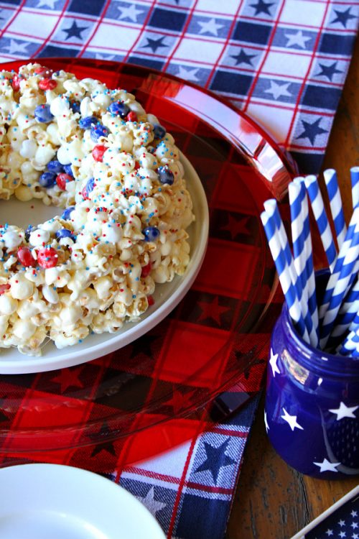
Input: If you measured from the camera, would pixel [33, 187] or the blue striped straw at [309, 256] be closer?
Output: It looks like the blue striped straw at [309, 256] is nearer.
Input: i need the depth for pixel [190, 406]
In m, please.
Output: 0.786 meters.
Input: How far away from the viewer does pixel [30, 407] sit in m?
Output: Depth: 0.791 meters.
